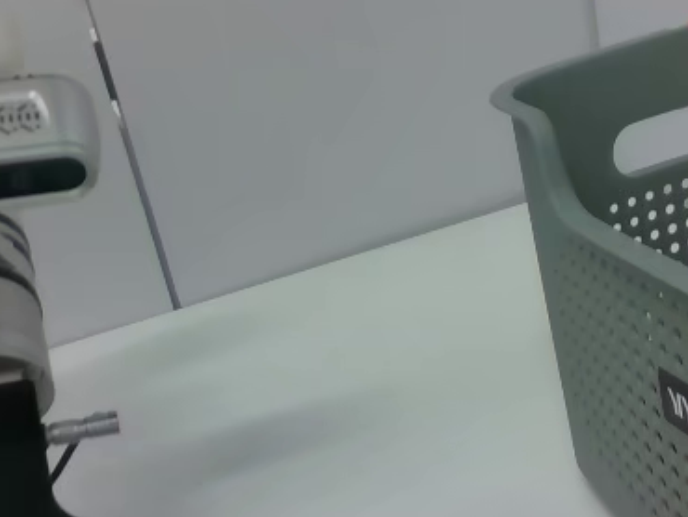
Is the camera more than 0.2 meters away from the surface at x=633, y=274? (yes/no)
yes
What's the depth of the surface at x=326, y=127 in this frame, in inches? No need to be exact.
approx. 35 inches
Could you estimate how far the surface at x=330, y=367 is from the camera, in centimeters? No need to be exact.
approx. 75 centimeters
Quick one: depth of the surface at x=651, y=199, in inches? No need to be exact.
approx. 22 inches
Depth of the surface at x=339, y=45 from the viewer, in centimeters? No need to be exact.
approx. 88 centimeters
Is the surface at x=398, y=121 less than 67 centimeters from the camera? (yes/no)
no
